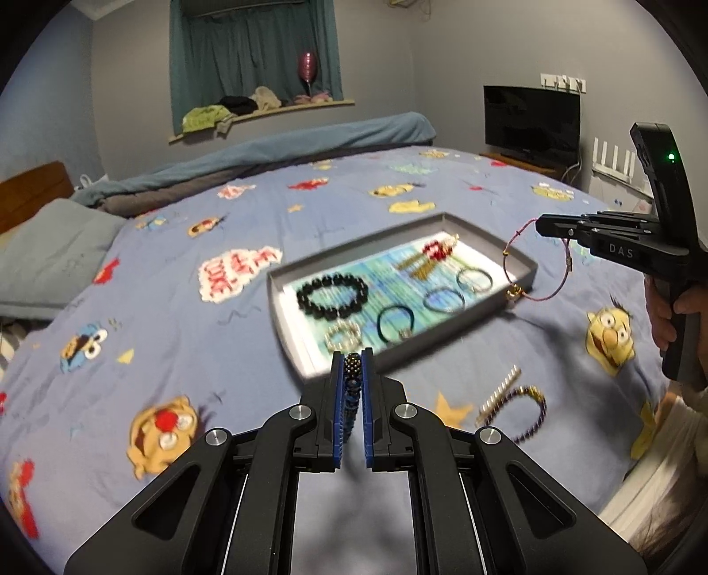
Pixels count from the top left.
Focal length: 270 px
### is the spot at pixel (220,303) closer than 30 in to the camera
yes

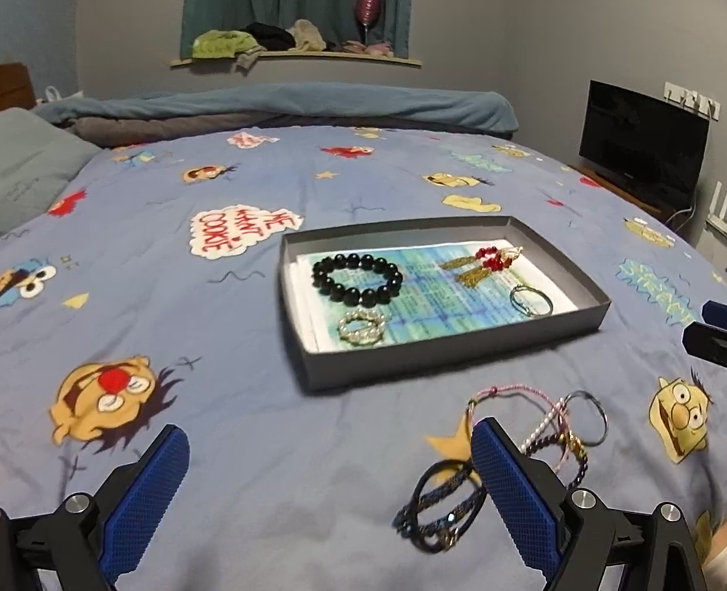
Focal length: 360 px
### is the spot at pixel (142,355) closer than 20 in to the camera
yes

